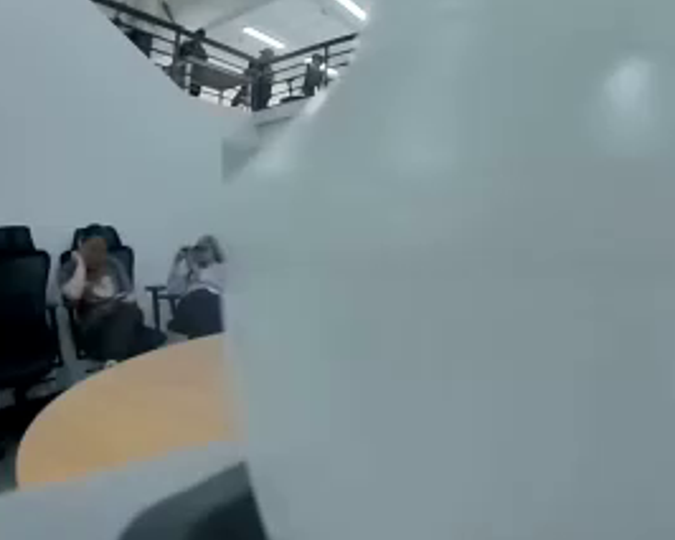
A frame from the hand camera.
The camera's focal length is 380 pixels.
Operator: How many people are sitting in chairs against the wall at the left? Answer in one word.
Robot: Two
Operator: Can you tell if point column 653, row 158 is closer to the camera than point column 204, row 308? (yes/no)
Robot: yes
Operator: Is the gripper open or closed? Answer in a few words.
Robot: Can't tell from this view
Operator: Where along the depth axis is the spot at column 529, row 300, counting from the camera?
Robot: 0.06 m
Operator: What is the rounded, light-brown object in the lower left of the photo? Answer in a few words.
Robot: A wooden tabletop
